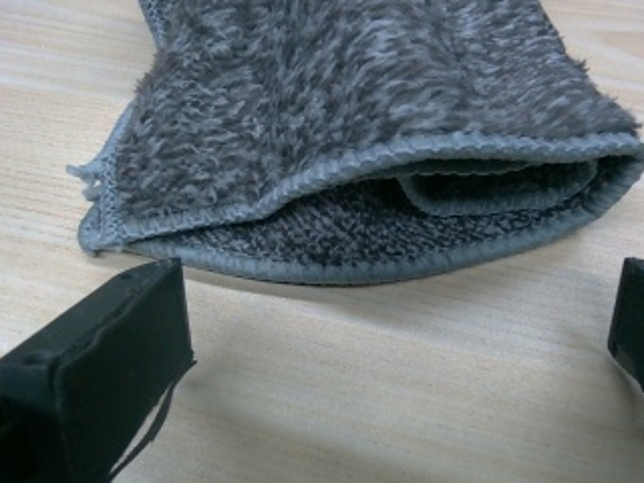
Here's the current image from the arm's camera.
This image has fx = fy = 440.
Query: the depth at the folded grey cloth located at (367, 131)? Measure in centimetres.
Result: 7.8 cm.
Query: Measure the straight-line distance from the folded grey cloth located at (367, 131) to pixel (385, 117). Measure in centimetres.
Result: 0.4 cm.
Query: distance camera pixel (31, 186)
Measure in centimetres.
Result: 13.3 cm.
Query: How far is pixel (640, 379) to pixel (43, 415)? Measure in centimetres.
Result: 9.1 cm.
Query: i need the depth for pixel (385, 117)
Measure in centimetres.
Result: 7.6 cm.
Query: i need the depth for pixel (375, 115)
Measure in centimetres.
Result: 7.7 cm.
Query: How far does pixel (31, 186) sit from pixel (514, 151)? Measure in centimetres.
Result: 13.1 cm.
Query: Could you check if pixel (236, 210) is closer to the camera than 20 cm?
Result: Yes.
